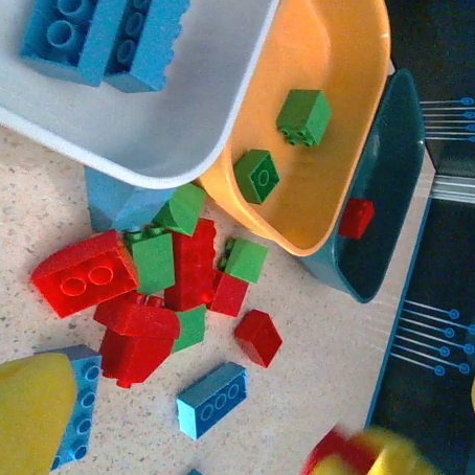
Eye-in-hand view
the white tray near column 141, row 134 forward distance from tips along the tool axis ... 0.174 m
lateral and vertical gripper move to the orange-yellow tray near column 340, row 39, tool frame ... 0.065 m to the right and 0.056 m up
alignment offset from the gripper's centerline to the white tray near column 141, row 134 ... 0.080 m to the left and 0.011 m up
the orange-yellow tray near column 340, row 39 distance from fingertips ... 0.384 m
